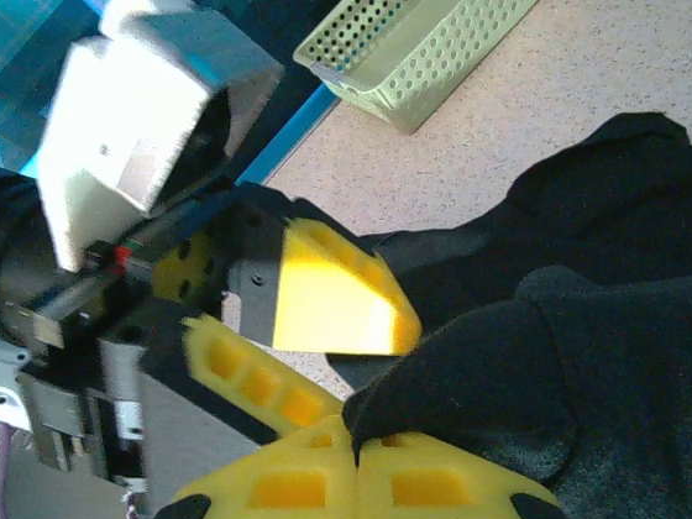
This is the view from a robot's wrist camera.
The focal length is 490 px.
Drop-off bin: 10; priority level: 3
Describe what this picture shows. Two robot grippers with yellow fingers are at a piece of black fabric on a pale speckled surface, with a light green perforated basket nearby.
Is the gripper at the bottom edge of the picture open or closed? Closed, pinching the fabric
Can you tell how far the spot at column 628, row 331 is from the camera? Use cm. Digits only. 11.1
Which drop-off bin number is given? The drop-off bin is number 10.
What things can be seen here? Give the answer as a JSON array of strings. ["black fabric", "light green perforated basket", "robot gripper with yellow fingers at the left", "yellow gripper fingers at the bottom edge", "pale speckled surface"]
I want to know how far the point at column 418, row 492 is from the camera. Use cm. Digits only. 7.2
